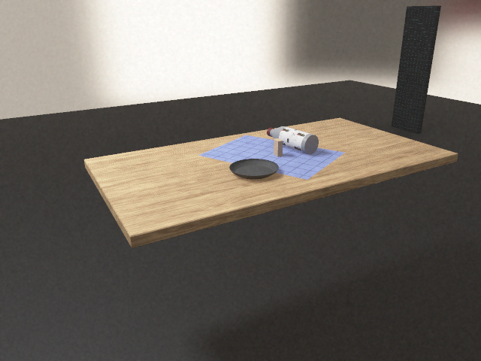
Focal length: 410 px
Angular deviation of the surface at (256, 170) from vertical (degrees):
90°
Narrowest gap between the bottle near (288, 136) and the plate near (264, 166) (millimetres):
141mm
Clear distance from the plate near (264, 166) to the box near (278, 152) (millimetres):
84mm
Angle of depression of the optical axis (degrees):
22°
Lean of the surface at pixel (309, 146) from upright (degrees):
0°
